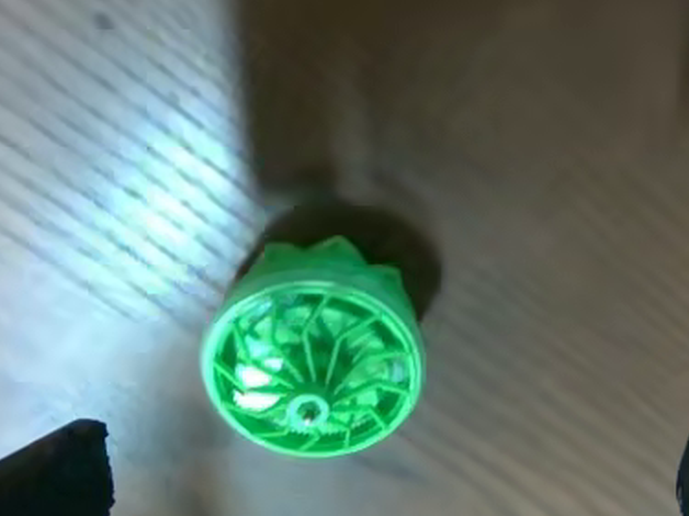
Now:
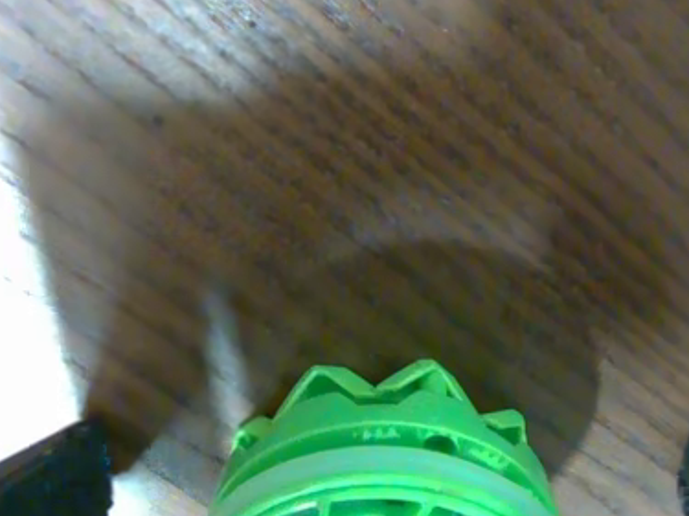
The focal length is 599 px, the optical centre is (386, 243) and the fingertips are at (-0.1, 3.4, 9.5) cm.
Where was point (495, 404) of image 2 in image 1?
[378, 261]
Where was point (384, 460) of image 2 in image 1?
[305, 274]
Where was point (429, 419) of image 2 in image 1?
[333, 258]
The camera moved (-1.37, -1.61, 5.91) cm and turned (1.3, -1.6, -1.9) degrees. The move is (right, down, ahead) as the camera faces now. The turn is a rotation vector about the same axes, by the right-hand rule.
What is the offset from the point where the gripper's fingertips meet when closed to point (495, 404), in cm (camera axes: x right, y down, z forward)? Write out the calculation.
Match in image 1: (378, 261)
Lens distortion: small
Corrected for the turn = (378, 261) rotated by (-1.3, 1.6, 1.9) degrees = (394, 275)
Shift in y = 275 − 404 = -129 px
Pixels from centre = 275 − 243 = 32 px
Depth = (focal length × move down − pixels from centre × move ahead) / shift = (599 × (-1.61) − 32 × 5.91) / (-129) = (-964.39 − 189.12) / (-129) = -1153.51 / (-129) = 8.9 cm
Right of the camera = (x − centre x) × depth / focal length = (495 − 386) × 8.9 / 599 = 1.6 cm
Down from the camera = (y − centre y) × depth / focal length = (404 − 243) × 8.9 / 599 = 2.4 cm
Offset = (right, down, depth) − fingertips = (1.6, 2.4, 8.9) − (-0.1, 3.4, 9.5) = (1.7, -1.0, -0.6) cm
Between the fingers? maybe
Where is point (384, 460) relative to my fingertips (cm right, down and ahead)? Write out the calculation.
Match in image 1: (305, 274)
Lens distortion: small
Corrected for the turn = (305, 274) rotated by (-1.3, 1.6, 1.9) degrees = (321, 285)
Shift in y = 285 − 460 = -175 px
Pixels from centre = 285 − 243 = 42 px
Depth = (focal length × move down − pixels from centre × move ahead) / shift = (599 × (-1.61) − 42 × 5.91) / (-175) = (-964.39 − 248.22) / (-175) = -1212.61 / (-175) = 6.9 cm
Right of the camera = (x − centre x) × depth / focal length = (384 − 386) × 6.9 / 599 = 0.0 cm
Down from the camera = (y − centre y) × depth / focal length = (460 − 243) × 6.9 / 599 = 2.5 cm
Offset = (right, down, depth) − fingertips = (0.0, 2.5, 6.9) − (-0.1, 3.4, 9.5) = (0.1, -0.9, -2.6) cm
Between the fingers? no
